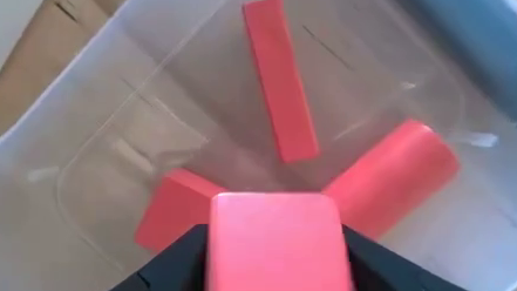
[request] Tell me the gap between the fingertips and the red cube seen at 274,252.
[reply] around 2.5 cm
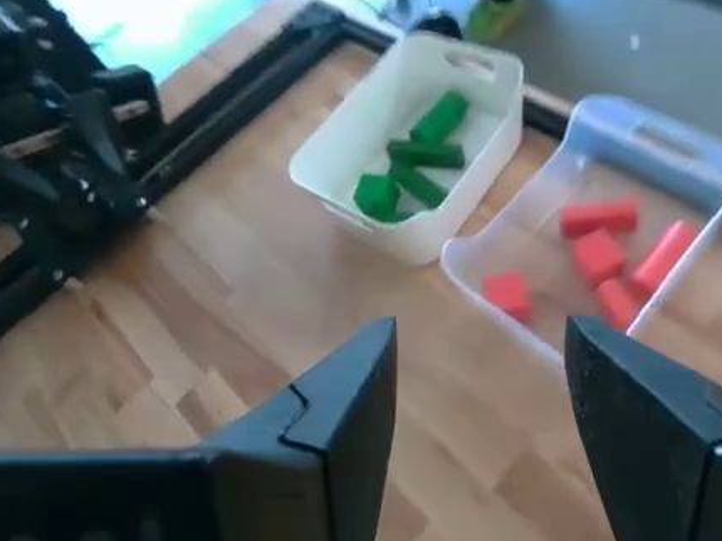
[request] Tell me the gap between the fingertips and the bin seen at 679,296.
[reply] around 35.7 cm
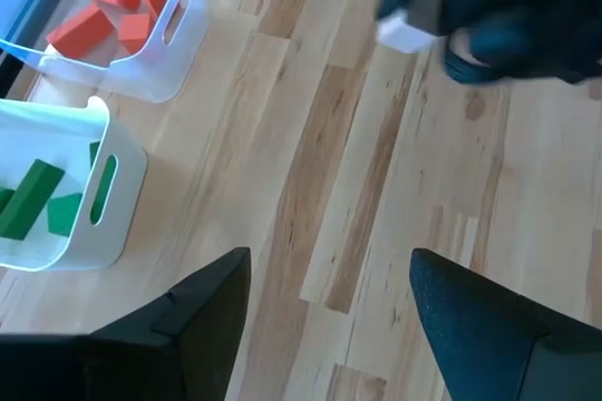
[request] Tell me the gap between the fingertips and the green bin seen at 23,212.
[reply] around 34.4 cm
